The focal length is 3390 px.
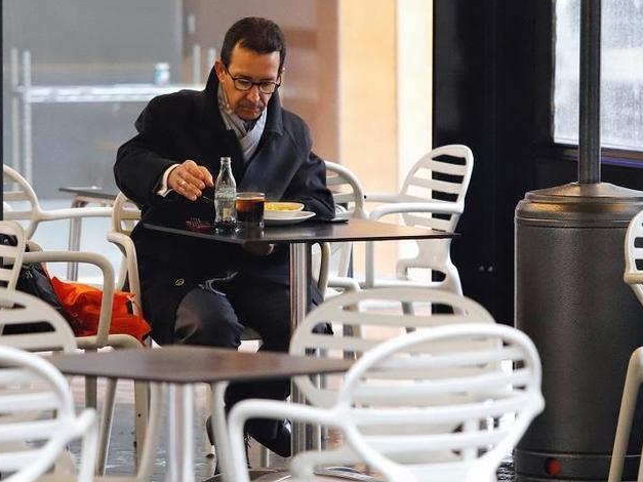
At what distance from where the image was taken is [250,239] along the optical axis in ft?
29.0

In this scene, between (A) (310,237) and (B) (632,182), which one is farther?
(B) (632,182)

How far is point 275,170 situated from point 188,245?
0.39m

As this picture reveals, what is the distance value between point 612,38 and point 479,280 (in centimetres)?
178

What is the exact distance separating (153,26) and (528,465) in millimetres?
6937

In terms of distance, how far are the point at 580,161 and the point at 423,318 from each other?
3237 mm

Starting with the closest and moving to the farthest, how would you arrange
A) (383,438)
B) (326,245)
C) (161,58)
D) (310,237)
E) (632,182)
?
(383,438)
(310,237)
(326,245)
(632,182)
(161,58)

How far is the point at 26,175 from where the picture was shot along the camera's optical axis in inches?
675

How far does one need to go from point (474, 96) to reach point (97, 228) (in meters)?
2.29

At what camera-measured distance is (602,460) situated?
1047 cm

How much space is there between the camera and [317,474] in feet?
32.0

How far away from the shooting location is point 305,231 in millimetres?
9446

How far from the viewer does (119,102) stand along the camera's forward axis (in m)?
17.3

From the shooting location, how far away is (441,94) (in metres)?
16.0

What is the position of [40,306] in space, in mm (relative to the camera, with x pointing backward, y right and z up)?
(-7445, -616, -143)

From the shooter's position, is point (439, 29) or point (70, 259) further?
point (439, 29)

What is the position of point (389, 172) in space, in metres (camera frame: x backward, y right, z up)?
(-18.15, 0.36, 0.36)

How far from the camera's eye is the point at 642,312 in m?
10.4

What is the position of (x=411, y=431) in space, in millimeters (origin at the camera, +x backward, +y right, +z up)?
(-7307, 194, -410)

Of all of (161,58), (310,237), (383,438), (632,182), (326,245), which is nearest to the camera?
(383,438)

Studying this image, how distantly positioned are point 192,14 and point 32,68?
0.86 meters

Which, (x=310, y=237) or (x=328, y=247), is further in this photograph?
(x=328, y=247)

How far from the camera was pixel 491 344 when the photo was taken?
6731mm
